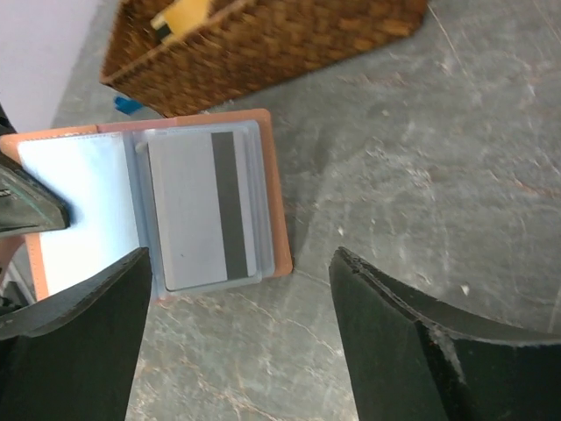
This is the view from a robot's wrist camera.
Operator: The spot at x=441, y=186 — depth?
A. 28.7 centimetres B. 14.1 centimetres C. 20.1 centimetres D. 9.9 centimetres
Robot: C
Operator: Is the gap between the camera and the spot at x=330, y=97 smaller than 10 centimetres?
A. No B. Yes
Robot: A
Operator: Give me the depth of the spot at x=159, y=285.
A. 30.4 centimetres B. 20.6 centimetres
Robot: B
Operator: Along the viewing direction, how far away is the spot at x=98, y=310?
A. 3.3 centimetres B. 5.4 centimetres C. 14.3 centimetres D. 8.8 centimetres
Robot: D
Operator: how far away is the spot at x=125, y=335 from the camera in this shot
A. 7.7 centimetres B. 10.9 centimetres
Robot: B
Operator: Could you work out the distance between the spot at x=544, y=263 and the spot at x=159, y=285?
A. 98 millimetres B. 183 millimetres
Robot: B
